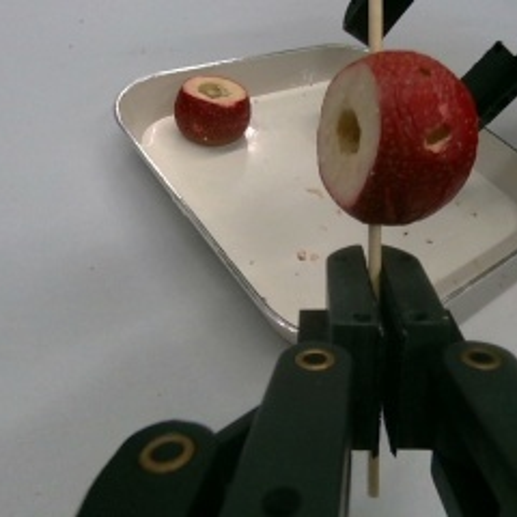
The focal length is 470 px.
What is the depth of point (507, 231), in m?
0.20
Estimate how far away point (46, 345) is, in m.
0.13
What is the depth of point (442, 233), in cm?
19.1
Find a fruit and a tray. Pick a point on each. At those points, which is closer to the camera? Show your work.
Fruit: at (397, 141), depth ~ 7.1 cm
Tray: at (244, 188), depth ~ 18.5 cm
Compare the depths: 7.1 < 18.5
Answer: fruit
